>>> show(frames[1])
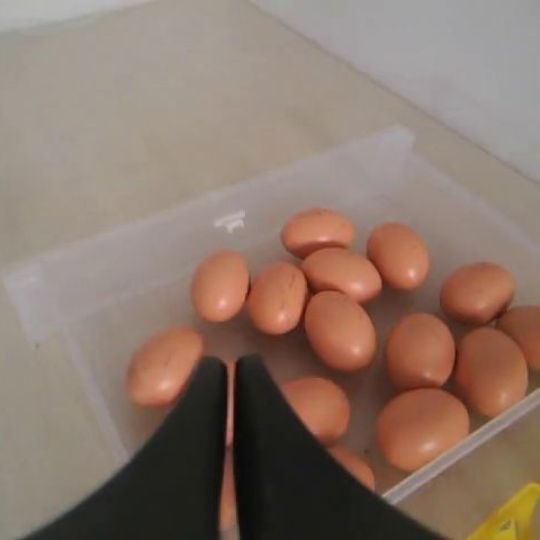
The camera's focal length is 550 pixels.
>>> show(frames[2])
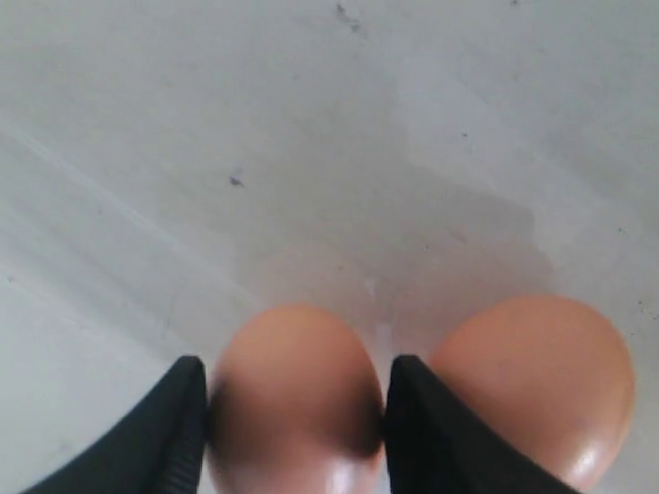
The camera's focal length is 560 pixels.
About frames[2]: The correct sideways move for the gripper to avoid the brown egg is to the left.
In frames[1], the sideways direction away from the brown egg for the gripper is left.
